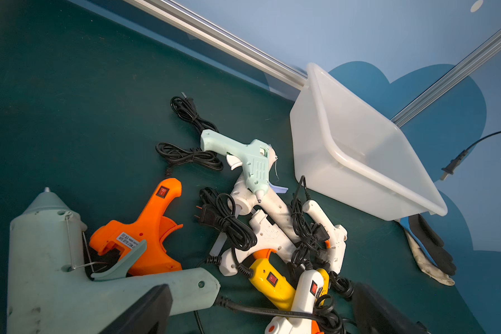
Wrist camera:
Prompt: From the viewpoint of someone standing in front of the camera but facing away from the lens, on which side, left or right, does the orange gun at pixel <145, 231> sit relative to the bigger pale green gun at pixel <57, 259>?
Response: Right

Prompt: If the gripper is at the image centre, which way, left or right, must it move in the image to reach the orange gun at pixel <145, 231>?
Response: Left

